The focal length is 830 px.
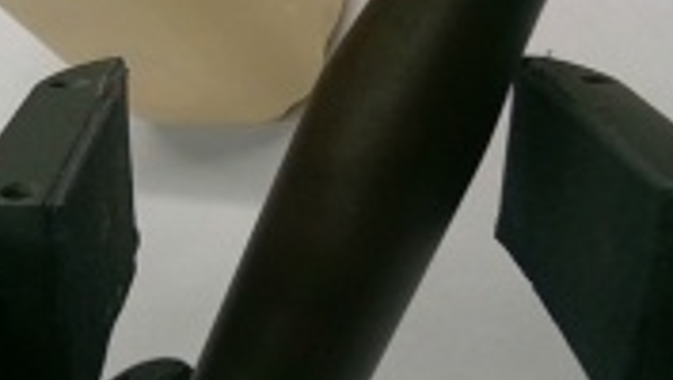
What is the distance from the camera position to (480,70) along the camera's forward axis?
0.305ft

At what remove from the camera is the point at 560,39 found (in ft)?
0.816

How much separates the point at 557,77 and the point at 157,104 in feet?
0.647

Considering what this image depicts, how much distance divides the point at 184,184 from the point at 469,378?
122 millimetres

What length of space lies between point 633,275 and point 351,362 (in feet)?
0.097

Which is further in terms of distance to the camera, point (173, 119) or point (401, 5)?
point (173, 119)

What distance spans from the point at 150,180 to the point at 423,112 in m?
0.219

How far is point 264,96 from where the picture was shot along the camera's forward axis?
263mm

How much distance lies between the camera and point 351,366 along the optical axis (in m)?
0.090

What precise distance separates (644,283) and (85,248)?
0.180 feet

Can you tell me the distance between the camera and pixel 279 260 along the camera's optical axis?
0.089 meters

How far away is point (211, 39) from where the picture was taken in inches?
9.27

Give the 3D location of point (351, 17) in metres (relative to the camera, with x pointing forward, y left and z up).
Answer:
(0.289, -0.005, 0.061)

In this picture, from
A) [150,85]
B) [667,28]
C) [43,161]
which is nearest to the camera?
[43,161]

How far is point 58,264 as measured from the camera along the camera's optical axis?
0.250 ft

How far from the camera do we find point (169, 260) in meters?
0.273

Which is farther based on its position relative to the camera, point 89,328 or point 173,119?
point 173,119

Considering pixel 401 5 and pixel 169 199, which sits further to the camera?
pixel 169 199

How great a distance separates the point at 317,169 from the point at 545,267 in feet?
0.101

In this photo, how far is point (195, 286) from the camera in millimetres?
263

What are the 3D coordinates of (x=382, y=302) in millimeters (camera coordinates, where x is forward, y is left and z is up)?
(91, -5, -12)

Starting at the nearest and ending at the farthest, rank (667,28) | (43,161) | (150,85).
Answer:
(43,161), (667,28), (150,85)

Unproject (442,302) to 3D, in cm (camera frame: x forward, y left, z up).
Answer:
(22.7, -2.8, -3.0)
